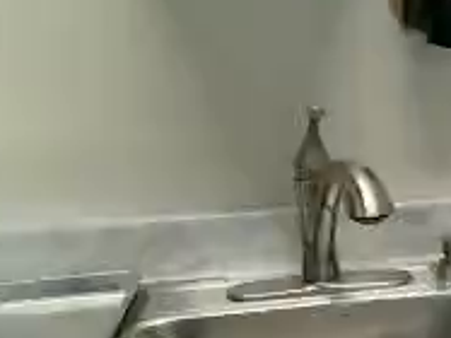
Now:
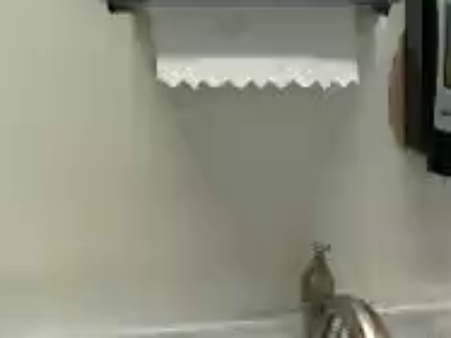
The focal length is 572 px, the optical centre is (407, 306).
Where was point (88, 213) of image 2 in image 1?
[68, 88]
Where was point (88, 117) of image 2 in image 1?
out of view
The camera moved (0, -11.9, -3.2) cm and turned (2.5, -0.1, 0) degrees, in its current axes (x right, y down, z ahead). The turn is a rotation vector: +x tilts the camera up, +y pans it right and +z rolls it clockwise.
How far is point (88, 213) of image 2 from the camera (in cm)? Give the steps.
Match in image 1: (68, 88)
Lens distortion: small
With the camera's turn undone = (68, 88) rotated by (-2.5, 0.1, 0) degrees = (75, 116)
Disparity in y = 116 - 213 = -97 px
Pixels from centre = 116 - 306 = -190 px
Depth = (focal length × move down - pixels from centre × move ahead) / disparity = (572 × (-11.9) - (-190) × (-3.2)) / (-97) = (-6806.8 - 608) / (-97) = -7414.8 / (-97) = 76.4 cm
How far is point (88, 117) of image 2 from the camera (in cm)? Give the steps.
Match in image 1: out of view, so can't triangulate
Depth by eye ≈ 70.6 cm
